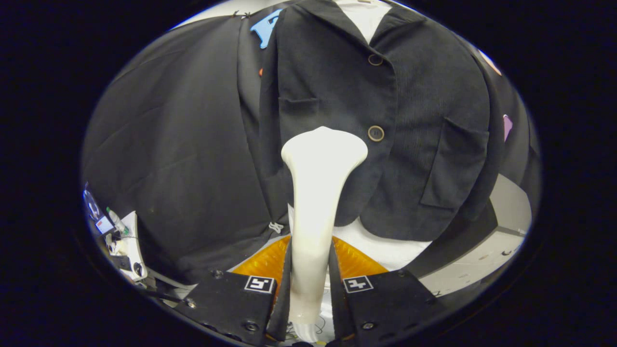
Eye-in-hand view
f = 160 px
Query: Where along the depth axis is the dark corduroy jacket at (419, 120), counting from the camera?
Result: approx. 15.1 centimeters
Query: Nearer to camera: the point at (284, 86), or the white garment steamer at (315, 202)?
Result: the white garment steamer at (315, 202)
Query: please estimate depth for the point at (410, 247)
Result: approx. 23.4 centimeters
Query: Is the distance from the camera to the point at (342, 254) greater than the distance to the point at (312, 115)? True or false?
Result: false
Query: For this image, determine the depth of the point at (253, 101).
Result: approx. 66.5 centimeters
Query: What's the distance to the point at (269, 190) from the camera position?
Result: approx. 114.8 centimeters
